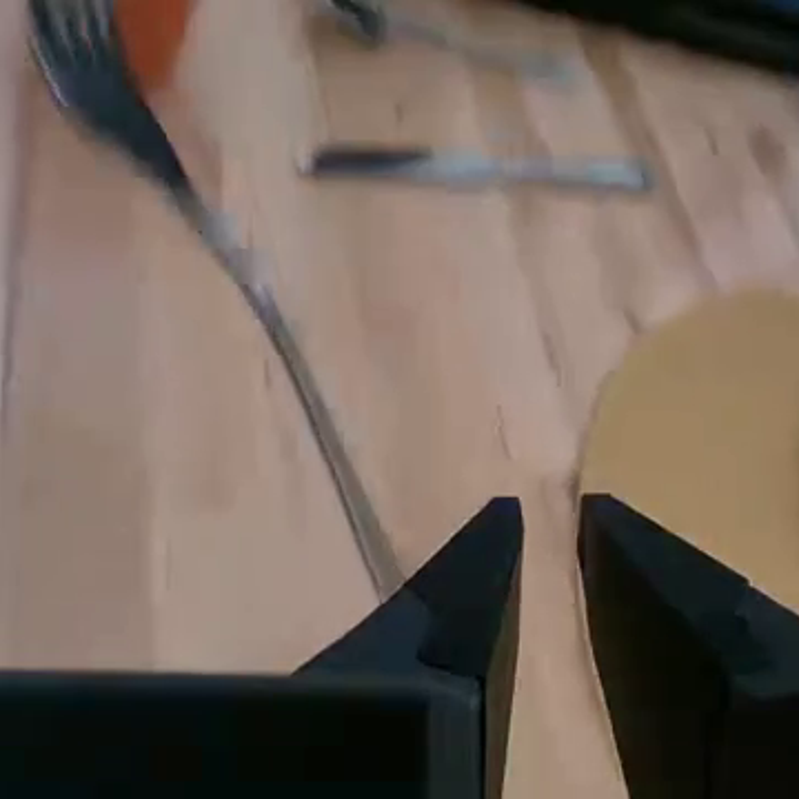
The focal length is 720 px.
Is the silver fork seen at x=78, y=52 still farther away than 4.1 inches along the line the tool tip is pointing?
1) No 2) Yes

2

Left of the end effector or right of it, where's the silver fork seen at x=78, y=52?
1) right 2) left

2

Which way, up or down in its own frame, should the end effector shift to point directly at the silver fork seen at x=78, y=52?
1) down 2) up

2

